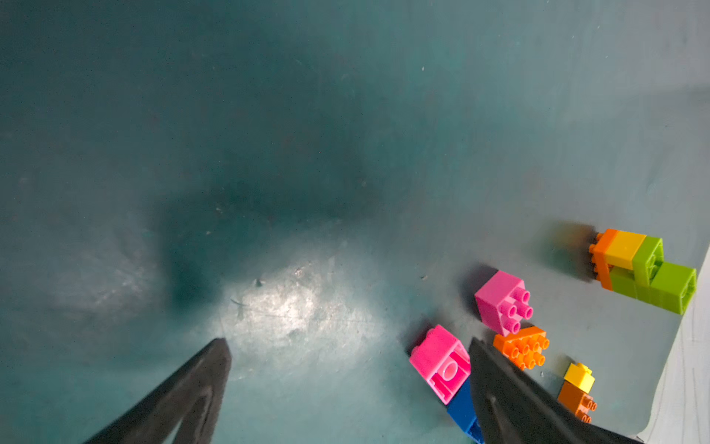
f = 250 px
How far left or right of the fingertips is the pink brick at 440,359? Report lengths in millimeters. No need to be exact. Answer: right 54 mm
Hey, is the blue brick at 462,412 within 80 mm of your fingertips right now? (yes/no) Answer: no
Which vertical adjustment, up or down in the camera picture, aims the jaws straight at the pink brick at 440,359? Answer: down
Lateral offset, tool tip to the orange oblong brick at 521,347? Report lengths in millimeters. No need to be exact. Answer: right 144 mm
